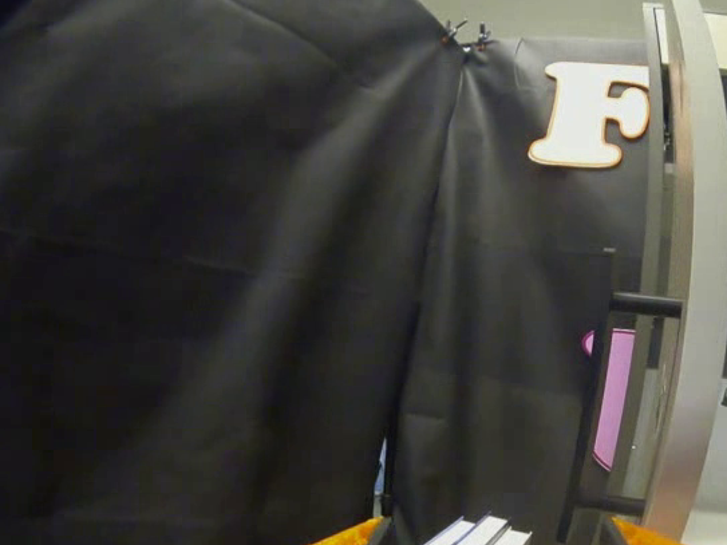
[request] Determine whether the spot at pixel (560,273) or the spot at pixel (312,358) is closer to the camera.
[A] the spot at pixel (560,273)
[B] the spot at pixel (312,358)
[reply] [B]
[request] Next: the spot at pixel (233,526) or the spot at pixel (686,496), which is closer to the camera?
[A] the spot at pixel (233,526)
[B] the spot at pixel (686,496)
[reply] [B]
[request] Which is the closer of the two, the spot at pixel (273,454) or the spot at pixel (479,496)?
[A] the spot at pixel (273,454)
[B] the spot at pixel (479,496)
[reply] [A]
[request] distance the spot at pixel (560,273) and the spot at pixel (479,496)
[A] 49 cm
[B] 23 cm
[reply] [A]
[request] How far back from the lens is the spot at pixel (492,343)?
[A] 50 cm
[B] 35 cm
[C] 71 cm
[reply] [C]
